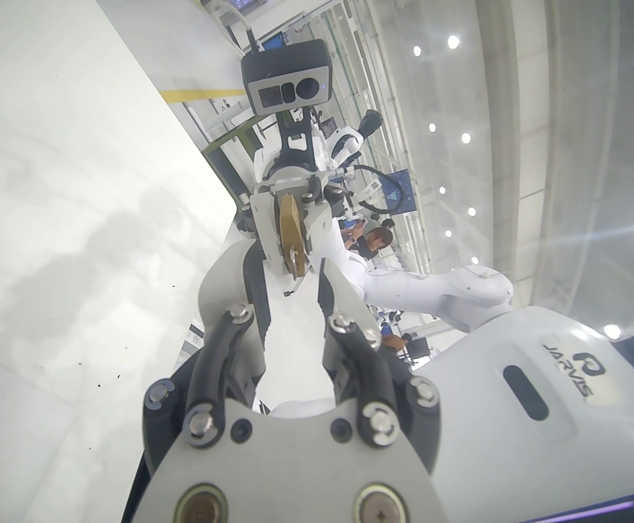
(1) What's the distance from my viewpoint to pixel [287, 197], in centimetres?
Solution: 15.2 centimetres
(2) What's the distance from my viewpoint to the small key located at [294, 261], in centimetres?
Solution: 14.6 centimetres
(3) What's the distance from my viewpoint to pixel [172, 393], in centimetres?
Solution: 6.9 centimetres
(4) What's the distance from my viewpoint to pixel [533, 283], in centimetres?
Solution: 426.2 centimetres
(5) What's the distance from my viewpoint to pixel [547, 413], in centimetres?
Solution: 23.9 centimetres
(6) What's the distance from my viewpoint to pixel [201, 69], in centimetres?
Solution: 263.2 centimetres
